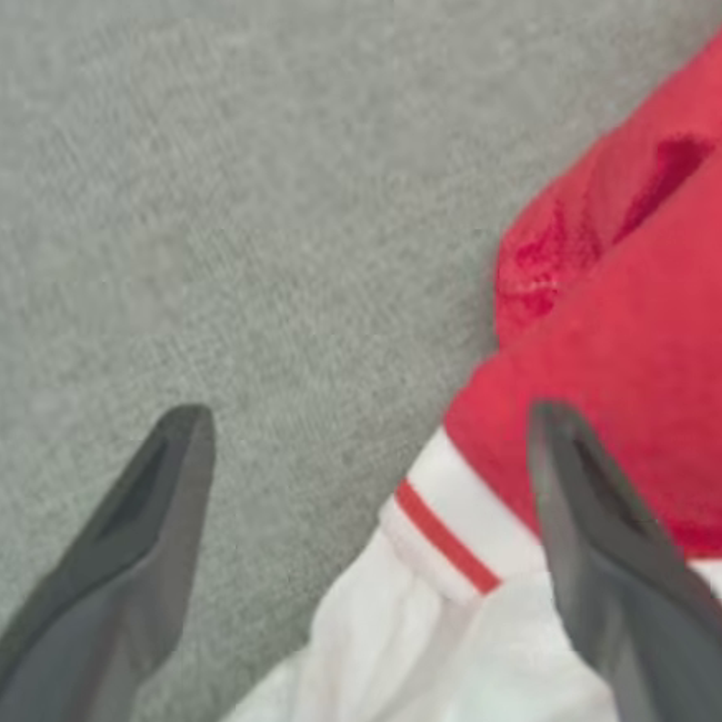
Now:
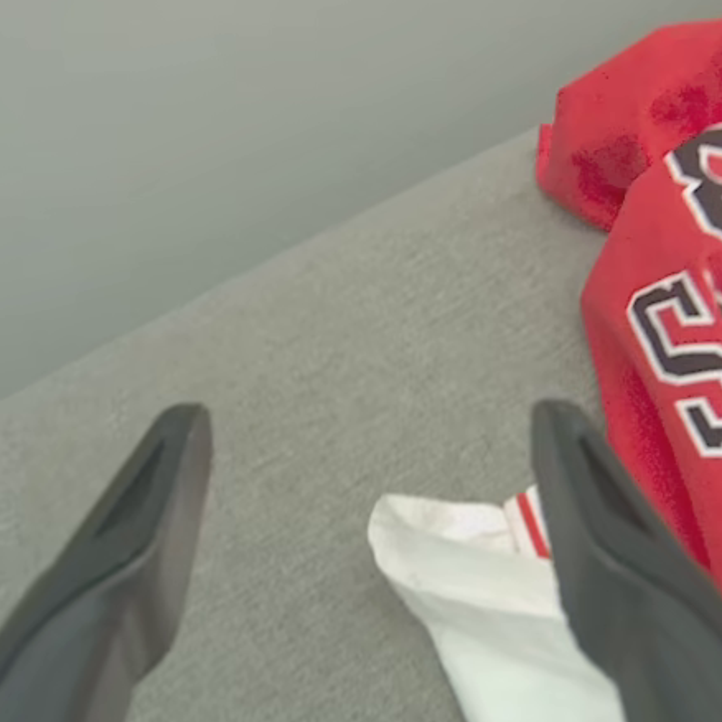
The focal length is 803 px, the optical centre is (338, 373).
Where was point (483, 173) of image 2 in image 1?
out of view
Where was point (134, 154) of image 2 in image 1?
out of view
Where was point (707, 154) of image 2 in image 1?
out of view
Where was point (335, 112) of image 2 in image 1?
out of view
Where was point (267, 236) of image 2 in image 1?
out of view
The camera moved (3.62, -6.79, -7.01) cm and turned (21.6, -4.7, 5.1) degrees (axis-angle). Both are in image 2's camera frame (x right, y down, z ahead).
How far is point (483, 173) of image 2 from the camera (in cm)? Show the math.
Match in image 1: out of view, so can't triangulate
Depth by eye ~ 40.9 cm
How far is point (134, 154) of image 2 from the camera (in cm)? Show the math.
Match in image 1: out of view, so can't triangulate
Depth by eye ~ 54.3 cm
